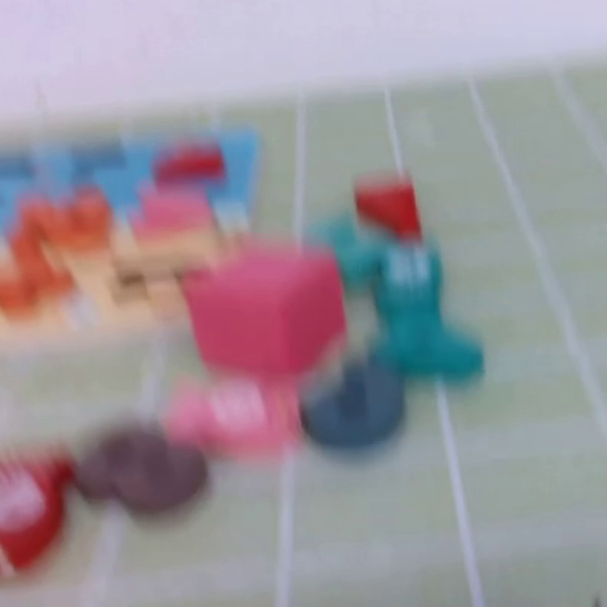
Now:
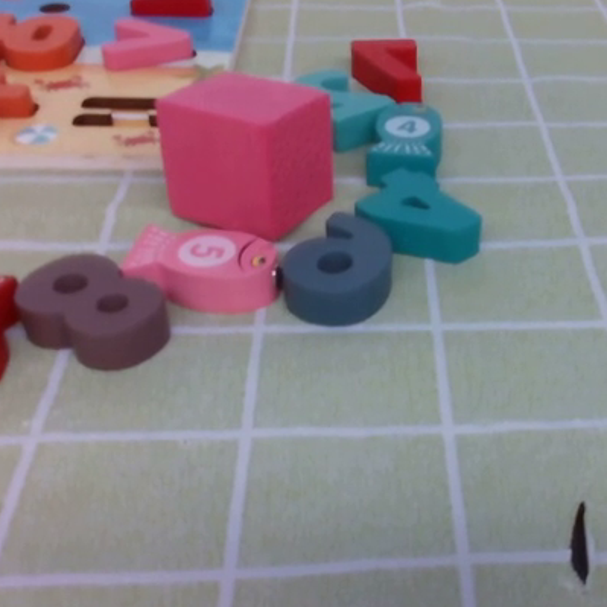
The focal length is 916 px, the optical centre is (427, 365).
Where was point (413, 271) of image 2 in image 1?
[424, 398]
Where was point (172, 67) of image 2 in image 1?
[194, 230]
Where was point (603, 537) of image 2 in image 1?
out of view
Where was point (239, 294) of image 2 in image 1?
[269, 439]
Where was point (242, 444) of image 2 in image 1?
[280, 581]
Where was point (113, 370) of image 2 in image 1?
[162, 525]
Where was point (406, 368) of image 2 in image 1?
[425, 492]
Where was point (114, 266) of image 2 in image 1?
[156, 427]
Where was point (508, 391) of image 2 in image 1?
[521, 505]
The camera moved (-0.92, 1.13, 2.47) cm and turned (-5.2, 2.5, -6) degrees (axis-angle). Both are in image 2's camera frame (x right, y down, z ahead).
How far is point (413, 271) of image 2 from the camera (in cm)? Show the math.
Same point in image 1: (424, 398)
Lens distortion: small
Corrected for the turn = (424, 398) rotated by (5.2, -2.5, 6) degrees = (385, 312)
Parallax in y = 312 - 271 = 41 px
Pixels from centre = 312 - 365 = -53 px
Depth = (focal length × move down - pixels from centre × move ahead) / parallax = (916 × 1.13 - (-53) × 2.47) / 41 = (1035.08 - (-130.91)) / 41 = 1165.99 / 41 = 28.4 cm
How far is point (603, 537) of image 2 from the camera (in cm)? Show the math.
Same point in image 1: out of view, so can't triangulate
Depth by eye ≈ 21.0 cm
